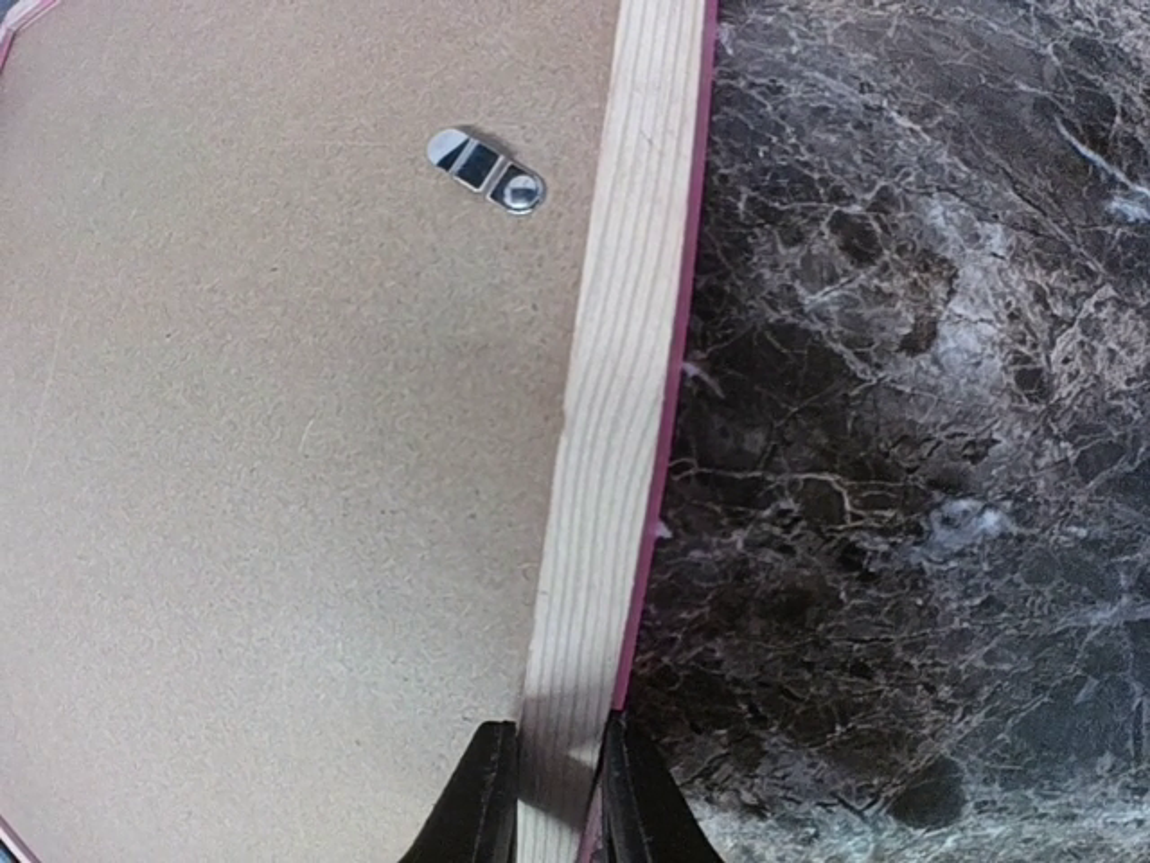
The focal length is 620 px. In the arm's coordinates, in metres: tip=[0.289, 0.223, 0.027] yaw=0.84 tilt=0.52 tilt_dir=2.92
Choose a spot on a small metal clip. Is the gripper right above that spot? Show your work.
Small metal clip: pixel (489, 171)
Going straight down, the gripper lands at: (585, 705)
Offset right in the picture ≈ -0.019 m
Offset up in the picture ≈ 0.105 m
Picture right, in the arm's axes = (cos(yaw), sin(yaw)) = (cos(0.84), sin(0.84)) = (0.667, 0.745)
Picture up, in the arm's axes = (-sin(yaw), cos(yaw)) = (-0.745, 0.667)
Move = offset right * picture right + offset up * picture up = -0.019 * (0.667, 0.745) + 0.105 * (-0.745, 0.667) = (-0.091, 0.056) m
Goal = tip + move = (0.289, 0.223) + (-0.091, 0.056) = (0.198, 0.279) m
Length of the move = sqrt((-0.091)^2 + 0.056^2) = 0.107 m
Lined up (within 0.02 m)? 0.107 >= 0.02, so no
